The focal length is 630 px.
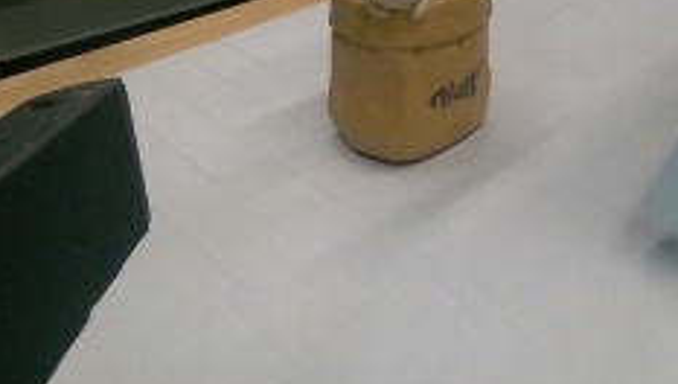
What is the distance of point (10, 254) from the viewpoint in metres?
0.067

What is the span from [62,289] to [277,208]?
21.3cm

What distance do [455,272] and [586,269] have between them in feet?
0.166

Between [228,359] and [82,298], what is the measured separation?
152mm

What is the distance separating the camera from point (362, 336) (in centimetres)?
22.5

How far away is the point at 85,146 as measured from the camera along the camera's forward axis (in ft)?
0.262

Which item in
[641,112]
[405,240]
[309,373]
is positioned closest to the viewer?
[309,373]

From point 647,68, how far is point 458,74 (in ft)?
0.513

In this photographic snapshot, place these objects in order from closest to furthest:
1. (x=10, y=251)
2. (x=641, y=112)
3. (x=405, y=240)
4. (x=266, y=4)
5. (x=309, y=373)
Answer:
(x=10, y=251) < (x=309, y=373) < (x=405, y=240) < (x=641, y=112) < (x=266, y=4)

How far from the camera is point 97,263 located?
82mm

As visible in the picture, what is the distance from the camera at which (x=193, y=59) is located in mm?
432

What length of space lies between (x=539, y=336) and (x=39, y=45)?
1.704 meters

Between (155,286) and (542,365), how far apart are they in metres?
0.147

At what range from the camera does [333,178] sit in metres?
0.303

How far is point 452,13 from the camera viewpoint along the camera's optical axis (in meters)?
0.272

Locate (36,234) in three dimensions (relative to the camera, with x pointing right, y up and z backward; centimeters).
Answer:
(-3.1, -0.4, -7.1)

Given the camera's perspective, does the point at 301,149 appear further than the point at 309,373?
Yes

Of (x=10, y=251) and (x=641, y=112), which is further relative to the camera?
(x=641, y=112)

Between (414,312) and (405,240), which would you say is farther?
(405,240)

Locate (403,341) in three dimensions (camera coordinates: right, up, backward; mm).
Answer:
(23, -51, -220)

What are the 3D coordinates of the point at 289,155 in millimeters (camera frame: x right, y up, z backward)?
(-24, 19, -323)

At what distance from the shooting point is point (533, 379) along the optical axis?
0.660 ft

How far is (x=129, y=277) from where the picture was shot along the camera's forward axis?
0.262 m
